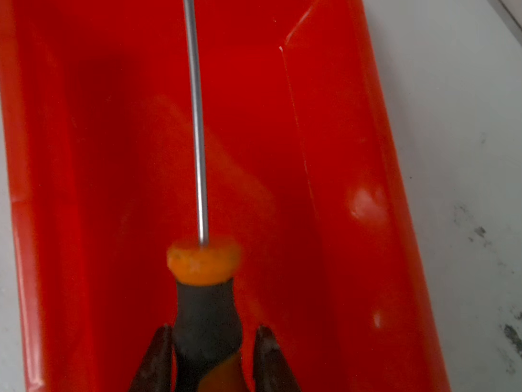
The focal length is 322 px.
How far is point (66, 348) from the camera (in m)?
0.100
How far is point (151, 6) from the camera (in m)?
0.128
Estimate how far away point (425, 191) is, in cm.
19.1
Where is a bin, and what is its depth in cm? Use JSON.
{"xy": [378, 126], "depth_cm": 12.2}
